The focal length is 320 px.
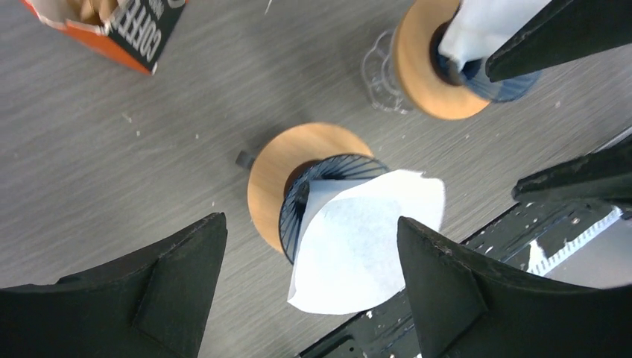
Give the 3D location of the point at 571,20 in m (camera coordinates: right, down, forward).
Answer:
(0.098, -0.061, 0.122)

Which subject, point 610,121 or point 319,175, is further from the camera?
point 610,121

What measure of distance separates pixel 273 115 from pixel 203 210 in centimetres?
12.8

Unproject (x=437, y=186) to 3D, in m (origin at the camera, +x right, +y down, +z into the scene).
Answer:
(0.078, 0.004, 0.204)

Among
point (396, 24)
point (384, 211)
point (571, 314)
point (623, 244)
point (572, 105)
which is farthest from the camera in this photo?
point (623, 244)

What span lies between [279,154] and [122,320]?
0.665 ft

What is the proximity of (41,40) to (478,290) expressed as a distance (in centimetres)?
38.8

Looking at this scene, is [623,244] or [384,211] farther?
[623,244]

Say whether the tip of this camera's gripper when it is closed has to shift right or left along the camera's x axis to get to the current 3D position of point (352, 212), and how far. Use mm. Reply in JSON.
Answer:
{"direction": "right", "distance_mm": 24}

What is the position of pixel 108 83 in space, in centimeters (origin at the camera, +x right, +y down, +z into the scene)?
(-20.0, -9.3, 30.7)

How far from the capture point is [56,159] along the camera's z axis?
30.4 centimetres

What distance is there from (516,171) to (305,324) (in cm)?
35.9

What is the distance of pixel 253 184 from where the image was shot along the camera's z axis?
0.263m

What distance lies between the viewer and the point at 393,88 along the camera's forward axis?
0.383 metres

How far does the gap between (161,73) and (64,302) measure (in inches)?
12.35

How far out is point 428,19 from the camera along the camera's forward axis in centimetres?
28.5

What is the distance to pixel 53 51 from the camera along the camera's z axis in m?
0.292

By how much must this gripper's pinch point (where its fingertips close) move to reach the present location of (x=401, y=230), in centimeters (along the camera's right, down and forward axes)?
(4.0, 0.4, -0.9)

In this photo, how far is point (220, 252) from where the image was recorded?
14.1 cm

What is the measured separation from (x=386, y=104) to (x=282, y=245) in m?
0.241

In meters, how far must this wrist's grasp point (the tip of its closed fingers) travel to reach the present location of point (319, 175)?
0.078

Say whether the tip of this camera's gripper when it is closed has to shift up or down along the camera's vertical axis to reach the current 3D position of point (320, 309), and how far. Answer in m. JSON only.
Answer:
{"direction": "down", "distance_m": 0.064}

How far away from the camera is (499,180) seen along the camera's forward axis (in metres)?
0.449

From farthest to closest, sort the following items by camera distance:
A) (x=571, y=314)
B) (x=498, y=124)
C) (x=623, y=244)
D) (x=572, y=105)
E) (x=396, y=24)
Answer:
1. (x=623, y=244)
2. (x=572, y=105)
3. (x=498, y=124)
4. (x=396, y=24)
5. (x=571, y=314)

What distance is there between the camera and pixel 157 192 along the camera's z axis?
0.332 metres

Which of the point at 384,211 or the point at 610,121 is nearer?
the point at 384,211

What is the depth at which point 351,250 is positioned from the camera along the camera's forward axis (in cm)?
19.9
